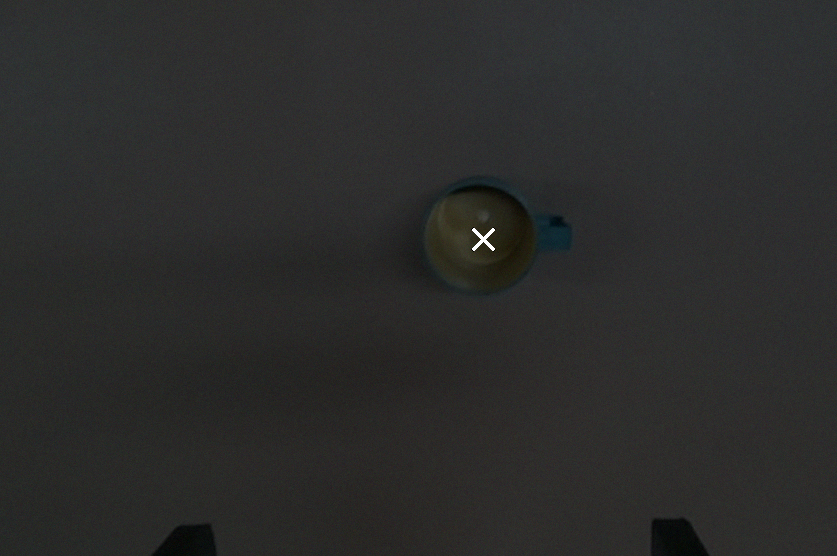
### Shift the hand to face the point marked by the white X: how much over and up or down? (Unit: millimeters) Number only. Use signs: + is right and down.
[+15, -30]

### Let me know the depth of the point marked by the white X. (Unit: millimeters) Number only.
605

